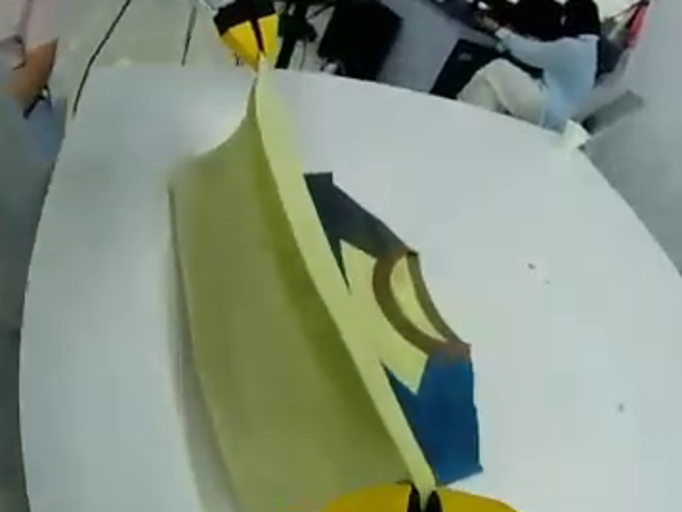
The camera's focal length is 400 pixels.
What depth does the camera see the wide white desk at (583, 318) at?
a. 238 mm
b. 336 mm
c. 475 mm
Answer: c
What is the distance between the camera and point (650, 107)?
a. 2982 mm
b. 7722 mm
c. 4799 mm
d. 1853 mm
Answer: d
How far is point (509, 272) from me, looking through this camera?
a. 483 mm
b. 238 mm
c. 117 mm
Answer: a
